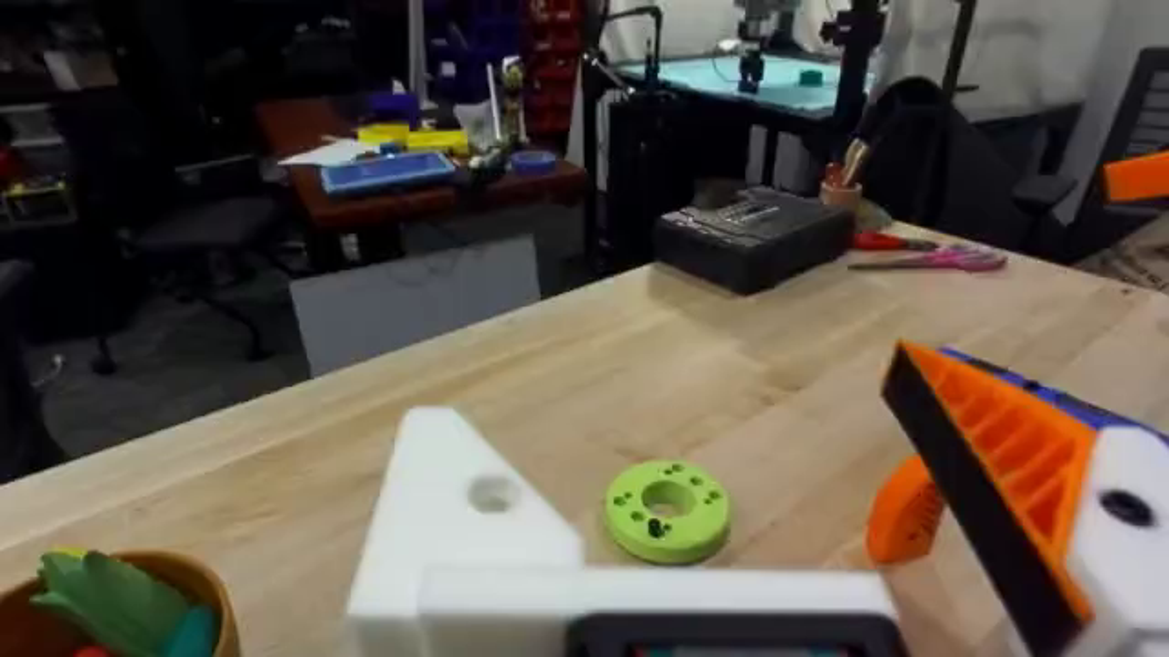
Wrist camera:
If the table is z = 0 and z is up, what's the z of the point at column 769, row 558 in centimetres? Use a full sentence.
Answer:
Relative to the table, the height of the point at column 769, row 558 is 0.0 cm.
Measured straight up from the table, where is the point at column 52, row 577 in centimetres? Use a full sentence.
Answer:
Relative to the table, the height of the point at column 52, row 577 is 11.0 cm.
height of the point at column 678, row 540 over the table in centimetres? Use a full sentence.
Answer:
The point at column 678, row 540 is 1.9 cm above the table.
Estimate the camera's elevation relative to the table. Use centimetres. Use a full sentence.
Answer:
The lens's height over the table is 34.9 cm.
